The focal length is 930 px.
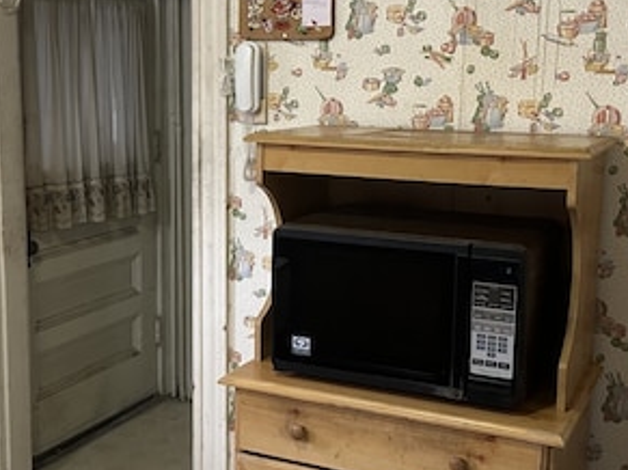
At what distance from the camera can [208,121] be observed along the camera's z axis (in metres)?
2.56

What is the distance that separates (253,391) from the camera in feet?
6.62

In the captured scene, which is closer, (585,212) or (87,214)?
(585,212)

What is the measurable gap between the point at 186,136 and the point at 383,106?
5.95 feet

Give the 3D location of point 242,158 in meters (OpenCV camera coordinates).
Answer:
(-0.20, -0.21, 2.55)

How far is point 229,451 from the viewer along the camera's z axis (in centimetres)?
271

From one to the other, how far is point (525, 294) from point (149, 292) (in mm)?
2495

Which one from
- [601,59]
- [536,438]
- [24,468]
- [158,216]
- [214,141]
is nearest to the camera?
[536,438]

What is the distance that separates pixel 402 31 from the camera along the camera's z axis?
229 centimetres

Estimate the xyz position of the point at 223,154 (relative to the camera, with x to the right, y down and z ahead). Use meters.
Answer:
(-0.25, -0.22, 2.56)

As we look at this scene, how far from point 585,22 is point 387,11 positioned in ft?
1.57

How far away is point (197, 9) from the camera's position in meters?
2.52

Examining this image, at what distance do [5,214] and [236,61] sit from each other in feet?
3.33

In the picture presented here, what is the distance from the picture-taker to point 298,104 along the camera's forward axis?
244 cm

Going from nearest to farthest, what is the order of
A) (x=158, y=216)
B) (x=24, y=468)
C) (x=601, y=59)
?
(x=601, y=59), (x=24, y=468), (x=158, y=216)

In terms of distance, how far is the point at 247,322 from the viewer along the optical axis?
2.63 metres

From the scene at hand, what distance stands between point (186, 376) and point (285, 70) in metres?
2.06

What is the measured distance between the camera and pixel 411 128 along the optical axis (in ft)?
7.60

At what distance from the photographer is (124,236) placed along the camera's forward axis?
3816 millimetres

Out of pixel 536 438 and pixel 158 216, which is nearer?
pixel 536 438

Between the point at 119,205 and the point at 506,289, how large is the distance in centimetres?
220

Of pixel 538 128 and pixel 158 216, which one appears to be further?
pixel 158 216

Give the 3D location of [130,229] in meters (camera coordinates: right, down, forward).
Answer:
(-0.76, -0.02, 3.86)
